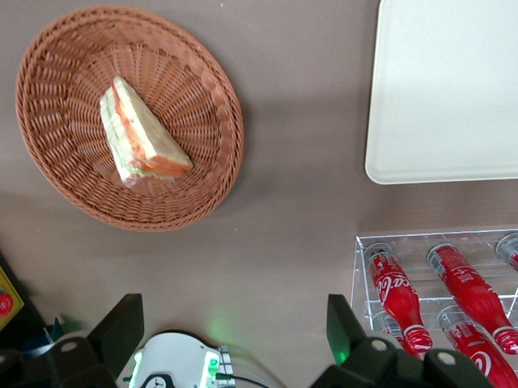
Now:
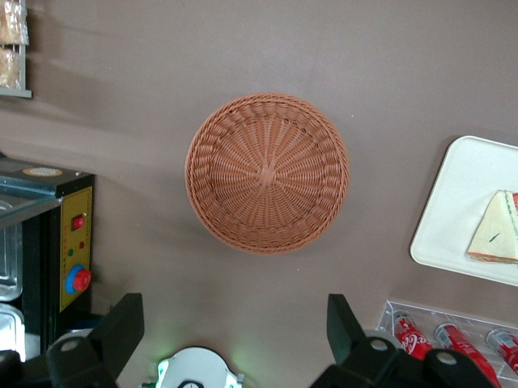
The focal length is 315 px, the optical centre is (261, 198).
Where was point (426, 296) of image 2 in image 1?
[405, 219]
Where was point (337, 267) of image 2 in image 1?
[281, 215]
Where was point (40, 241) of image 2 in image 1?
out of view
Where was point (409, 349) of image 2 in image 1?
[382, 298]
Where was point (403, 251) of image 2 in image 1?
[358, 174]
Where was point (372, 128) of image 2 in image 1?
[257, 15]
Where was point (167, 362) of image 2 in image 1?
[140, 354]
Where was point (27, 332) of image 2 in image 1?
out of view
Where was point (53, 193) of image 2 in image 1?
out of view
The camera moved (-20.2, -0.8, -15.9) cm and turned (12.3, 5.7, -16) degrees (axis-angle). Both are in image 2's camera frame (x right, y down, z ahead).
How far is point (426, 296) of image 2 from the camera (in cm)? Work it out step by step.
Same point in image 1: (405, 219)
Lens distortion: small
With the camera's turn undone = (405, 219) rotated by (-12.3, -5.7, 16) degrees = (354, 322)
Disparity in x = 354 - 426 = -72 px
Pixels from centre = 354 - 261 = 93 px
Depth = (focal length × move right - pixels from centre × move ahead) / disparity = (315 × (-20.2) - 93 × (-15.9)) / (-72) = (-6363 - (-1478.7)) / (-72) = -4884.3 / (-72) = 67.8 cm
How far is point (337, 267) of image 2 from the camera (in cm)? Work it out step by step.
Same point in image 1: (281, 215)
Lens distortion: small
With the camera's turn undone = (281, 215) rotated by (-12.3, -5.7, 16) degrees = (235, 284)
Disparity in x = 235 - 337 = -102 px
Pixels from centre = 235 - 261 = -26 px
Depth = (focal length × move right - pixels from centre × move ahead) / disparity = (315 × (-20.2) - (-26) × (-15.9)) / (-102) = (-6363 - 413.4) / (-102) = -6776.4 / (-102) = 66.4 cm
